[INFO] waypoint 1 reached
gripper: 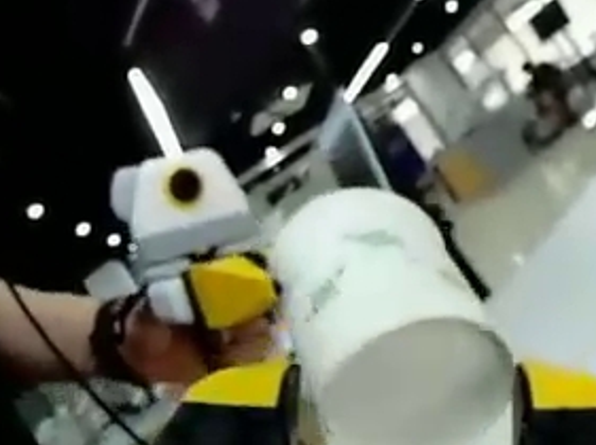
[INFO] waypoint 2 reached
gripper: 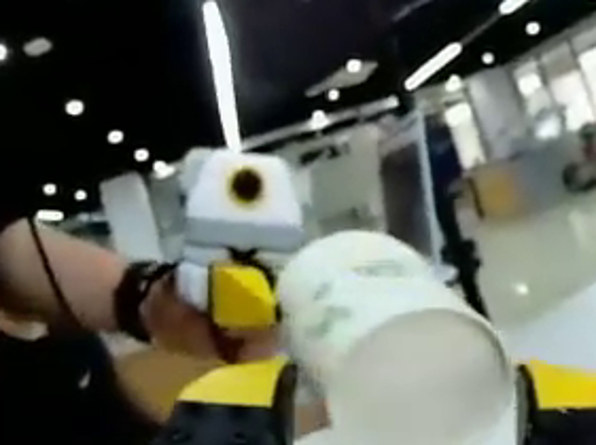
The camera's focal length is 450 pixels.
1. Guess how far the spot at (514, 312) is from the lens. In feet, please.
8.7
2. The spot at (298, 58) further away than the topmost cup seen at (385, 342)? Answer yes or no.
yes
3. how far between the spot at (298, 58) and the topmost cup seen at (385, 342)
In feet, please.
2.5
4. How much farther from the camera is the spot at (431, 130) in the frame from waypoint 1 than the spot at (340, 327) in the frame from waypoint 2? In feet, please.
16.7
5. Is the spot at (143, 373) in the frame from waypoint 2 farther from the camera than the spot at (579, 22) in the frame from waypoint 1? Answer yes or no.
no
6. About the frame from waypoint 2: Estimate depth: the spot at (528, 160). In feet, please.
15.3
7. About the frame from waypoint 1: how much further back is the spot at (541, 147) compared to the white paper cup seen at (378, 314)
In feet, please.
14.7
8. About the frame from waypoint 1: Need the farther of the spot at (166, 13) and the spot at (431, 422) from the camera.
spot at (166, 13)
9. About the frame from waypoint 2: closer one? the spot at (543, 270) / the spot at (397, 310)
spot at (397, 310)
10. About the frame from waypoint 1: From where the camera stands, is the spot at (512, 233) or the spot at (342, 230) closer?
spot at (342, 230)
